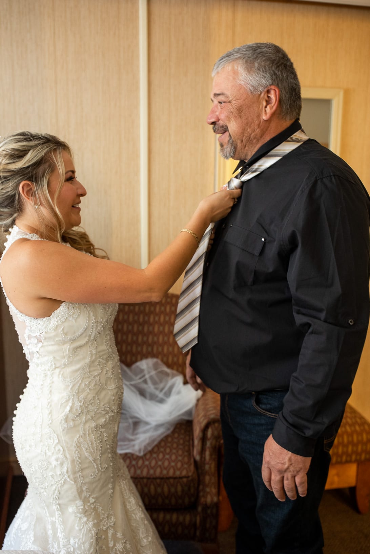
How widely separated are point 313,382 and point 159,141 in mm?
1941

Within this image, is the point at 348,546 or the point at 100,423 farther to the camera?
the point at 348,546

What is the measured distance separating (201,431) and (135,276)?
1.02 meters

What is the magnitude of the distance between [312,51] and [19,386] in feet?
8.99

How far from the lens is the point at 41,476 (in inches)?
54.1

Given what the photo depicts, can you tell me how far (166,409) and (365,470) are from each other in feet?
3.63

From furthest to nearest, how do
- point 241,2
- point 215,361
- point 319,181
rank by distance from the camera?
point 241,2 → point 215,361 → point 319,181

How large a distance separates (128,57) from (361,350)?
217 cm

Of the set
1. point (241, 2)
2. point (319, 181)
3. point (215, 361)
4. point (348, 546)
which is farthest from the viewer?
point (241, 2)

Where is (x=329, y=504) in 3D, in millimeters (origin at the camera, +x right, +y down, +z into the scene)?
(810, 1278, 2512)

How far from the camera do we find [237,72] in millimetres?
1419

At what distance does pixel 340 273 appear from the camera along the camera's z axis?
1.16 metres

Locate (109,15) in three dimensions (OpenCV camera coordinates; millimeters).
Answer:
(-427, -1477, 2523)

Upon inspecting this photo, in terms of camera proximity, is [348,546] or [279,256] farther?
[348,546]

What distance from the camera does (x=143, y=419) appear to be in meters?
2.29

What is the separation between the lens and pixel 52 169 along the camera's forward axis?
140 cm

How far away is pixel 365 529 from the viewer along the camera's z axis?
2.30 m

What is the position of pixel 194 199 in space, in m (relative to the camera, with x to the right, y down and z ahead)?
(0.06, -0.49, 2.80)

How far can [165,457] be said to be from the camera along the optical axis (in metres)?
2.04

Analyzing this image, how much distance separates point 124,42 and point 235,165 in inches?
37.4

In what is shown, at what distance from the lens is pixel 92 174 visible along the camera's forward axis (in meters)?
2.68

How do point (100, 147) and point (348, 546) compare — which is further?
point (100, 147)

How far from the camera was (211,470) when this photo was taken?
199 centimetres
